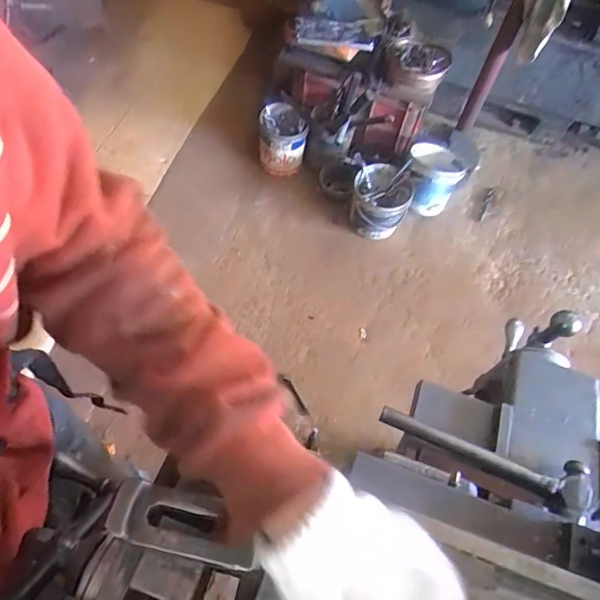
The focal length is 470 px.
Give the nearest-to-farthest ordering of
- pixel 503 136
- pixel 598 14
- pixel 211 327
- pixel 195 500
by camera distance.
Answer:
1. pixel 211 327
2. pixel 195 500
3. pixel 598 14
4. pixel 503 136

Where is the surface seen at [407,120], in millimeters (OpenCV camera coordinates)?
(360, -597, 1553)

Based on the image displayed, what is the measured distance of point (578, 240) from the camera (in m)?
1.513

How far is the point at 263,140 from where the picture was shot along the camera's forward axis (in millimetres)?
1548

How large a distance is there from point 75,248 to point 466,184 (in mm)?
1646

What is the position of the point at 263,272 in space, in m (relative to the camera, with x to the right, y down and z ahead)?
(-0.120, -0.091, 1.513)

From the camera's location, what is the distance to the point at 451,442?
1.783 feet

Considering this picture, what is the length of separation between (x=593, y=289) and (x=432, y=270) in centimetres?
49.4

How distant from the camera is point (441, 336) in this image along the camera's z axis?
4.591 ft

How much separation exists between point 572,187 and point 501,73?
472mm

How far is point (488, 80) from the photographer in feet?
4.528

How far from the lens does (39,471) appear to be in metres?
0.412

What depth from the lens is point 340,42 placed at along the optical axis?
1.364 metres

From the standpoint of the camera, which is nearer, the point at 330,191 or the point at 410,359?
the point at 410,359

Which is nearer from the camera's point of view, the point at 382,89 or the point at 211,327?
the point at 211,327

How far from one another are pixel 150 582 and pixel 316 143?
4.699 ft

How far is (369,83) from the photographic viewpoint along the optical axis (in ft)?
4.673

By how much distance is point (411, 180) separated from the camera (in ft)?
4.826

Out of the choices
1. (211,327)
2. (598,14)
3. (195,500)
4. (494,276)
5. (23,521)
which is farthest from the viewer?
(494,276)

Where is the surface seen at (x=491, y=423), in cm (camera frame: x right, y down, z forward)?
(24.6, 15.8, 59.8)

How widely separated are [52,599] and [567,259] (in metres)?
1.604

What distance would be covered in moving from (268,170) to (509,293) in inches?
35.84

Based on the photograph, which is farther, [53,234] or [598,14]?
[598,14]
